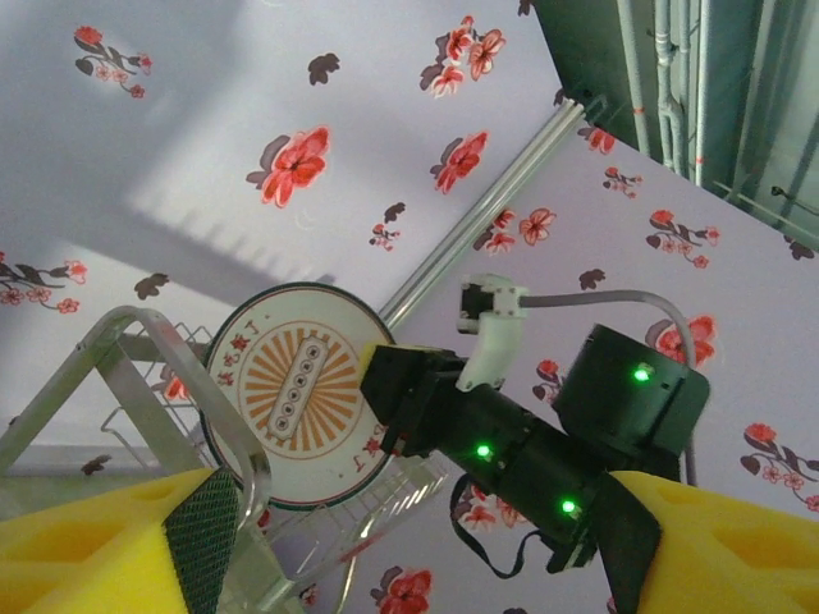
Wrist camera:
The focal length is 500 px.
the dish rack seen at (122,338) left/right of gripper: Left
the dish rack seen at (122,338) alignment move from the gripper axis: 24.1 cm left, then 14.9 cm down
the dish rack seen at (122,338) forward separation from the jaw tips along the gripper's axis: 27.0 cm
